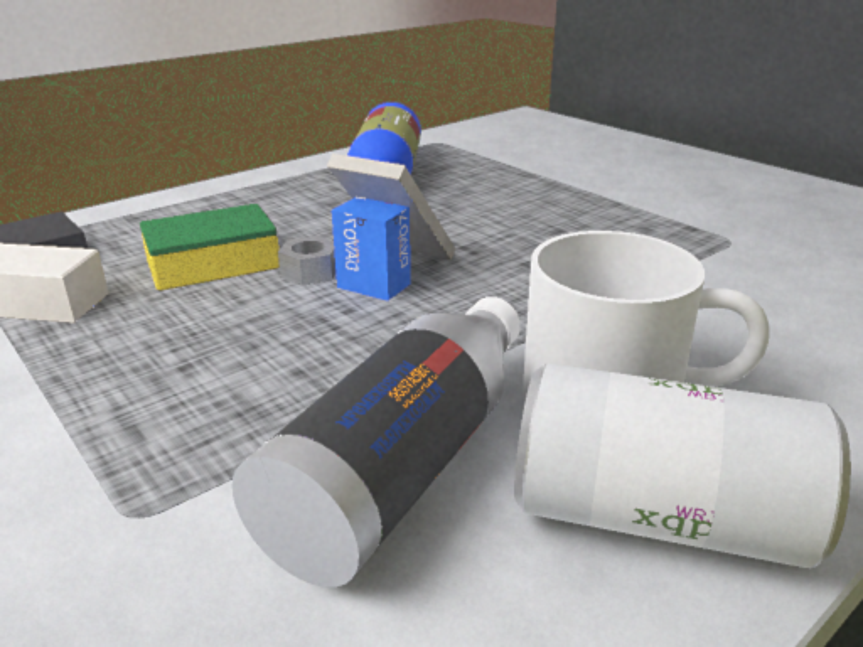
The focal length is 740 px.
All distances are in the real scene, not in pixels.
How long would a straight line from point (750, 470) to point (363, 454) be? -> ~145 mm
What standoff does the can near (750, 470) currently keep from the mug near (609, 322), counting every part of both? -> ~13 mm
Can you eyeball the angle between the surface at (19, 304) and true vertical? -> ~0°
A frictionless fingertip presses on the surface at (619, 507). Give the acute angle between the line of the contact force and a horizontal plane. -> ~4°
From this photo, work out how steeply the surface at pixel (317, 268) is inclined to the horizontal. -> ~90°
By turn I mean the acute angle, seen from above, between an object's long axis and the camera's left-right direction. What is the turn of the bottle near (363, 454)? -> ~60°
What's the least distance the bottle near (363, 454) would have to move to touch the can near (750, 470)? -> ~20 mm
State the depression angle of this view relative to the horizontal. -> ~30°
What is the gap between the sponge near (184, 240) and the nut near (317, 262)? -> ~5 mm
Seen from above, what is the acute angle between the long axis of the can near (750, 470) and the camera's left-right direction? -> ~16°
